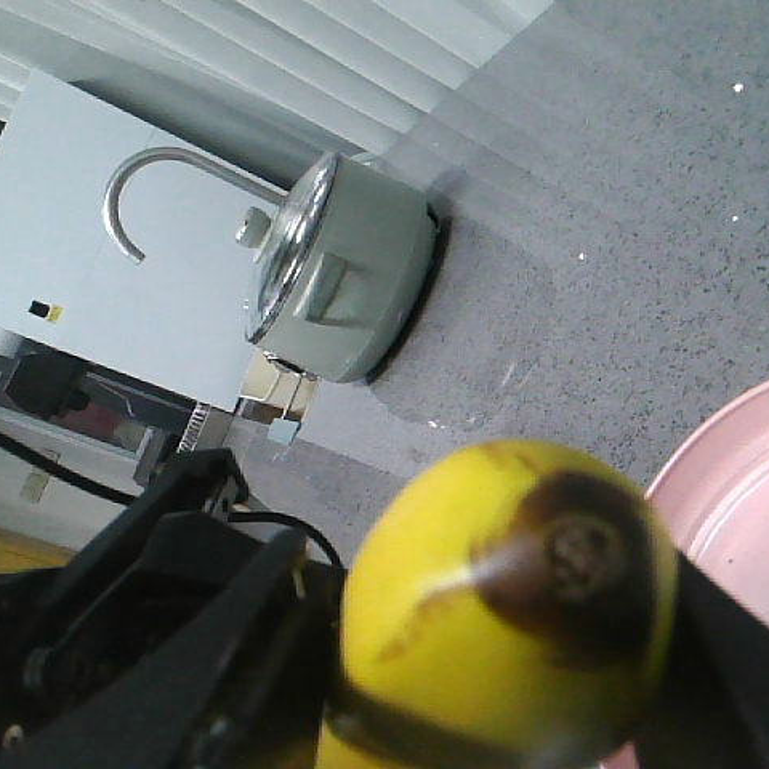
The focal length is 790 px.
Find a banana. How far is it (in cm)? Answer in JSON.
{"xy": [508, 596], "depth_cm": 7.0}
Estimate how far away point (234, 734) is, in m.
0.066
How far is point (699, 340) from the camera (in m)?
0.404
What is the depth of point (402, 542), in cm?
8.0
